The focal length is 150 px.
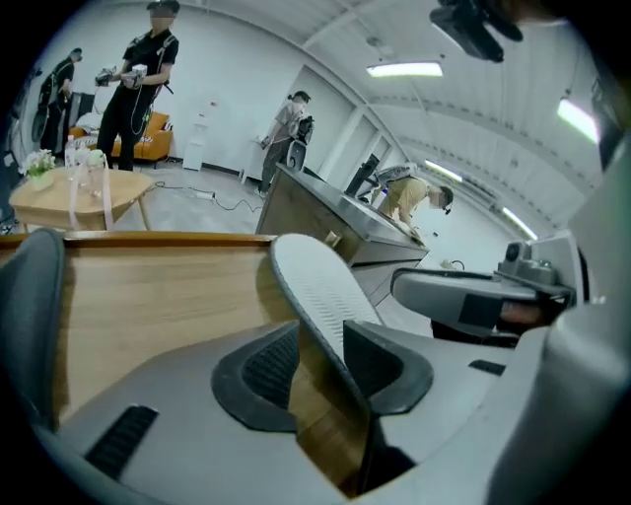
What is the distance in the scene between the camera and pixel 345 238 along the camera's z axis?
269mm

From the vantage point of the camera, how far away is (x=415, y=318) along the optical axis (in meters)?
1.56

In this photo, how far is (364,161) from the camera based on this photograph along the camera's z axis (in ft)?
11.93

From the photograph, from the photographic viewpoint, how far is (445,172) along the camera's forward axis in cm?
295.1

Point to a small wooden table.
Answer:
[80, 188]

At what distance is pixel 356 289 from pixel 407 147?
497.0cm

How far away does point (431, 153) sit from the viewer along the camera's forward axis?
9.305ft

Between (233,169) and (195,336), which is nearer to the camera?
(195,336)

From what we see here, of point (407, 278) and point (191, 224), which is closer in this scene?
point (407, 278)

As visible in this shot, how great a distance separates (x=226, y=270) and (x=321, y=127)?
3.65m

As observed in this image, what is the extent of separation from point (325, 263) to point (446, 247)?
503.7cm

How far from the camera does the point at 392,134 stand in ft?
10.57

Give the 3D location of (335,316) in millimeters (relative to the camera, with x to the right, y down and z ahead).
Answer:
(18, 69, 149)

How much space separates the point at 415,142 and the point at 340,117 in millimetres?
2146

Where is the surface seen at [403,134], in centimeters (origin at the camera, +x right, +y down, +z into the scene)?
(228.1, -313.7, 309.5)

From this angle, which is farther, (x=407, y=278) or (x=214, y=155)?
(x=214, y=155)

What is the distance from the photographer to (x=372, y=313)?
0.17m

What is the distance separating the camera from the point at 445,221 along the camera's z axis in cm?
358.2
